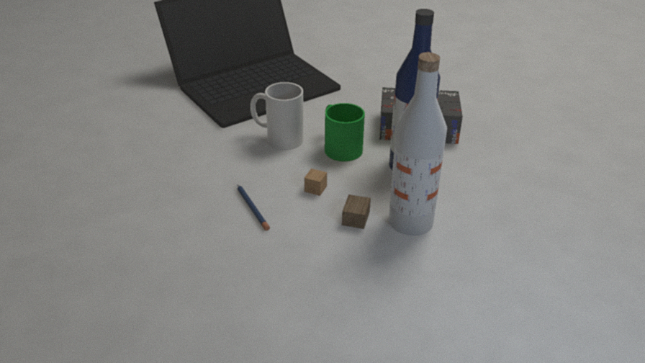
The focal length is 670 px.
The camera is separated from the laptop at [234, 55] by 154 cm.
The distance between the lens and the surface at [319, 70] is 154 cm.
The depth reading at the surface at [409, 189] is 104 cm.
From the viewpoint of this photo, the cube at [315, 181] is 116 cm away.
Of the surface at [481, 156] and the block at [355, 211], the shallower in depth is the block at [355, 211].
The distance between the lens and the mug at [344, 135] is 123 cm.
